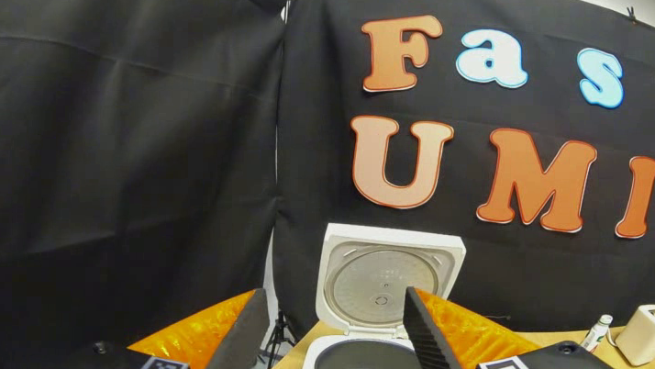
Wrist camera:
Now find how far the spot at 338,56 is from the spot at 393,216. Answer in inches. approximately 23.9 in
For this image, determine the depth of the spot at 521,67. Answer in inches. approximately 26.2 in
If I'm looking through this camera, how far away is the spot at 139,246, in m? approximately 0.531 m
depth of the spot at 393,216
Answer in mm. approximately 873 mm
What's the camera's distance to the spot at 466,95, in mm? approximately 746 mm
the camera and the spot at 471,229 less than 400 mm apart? no
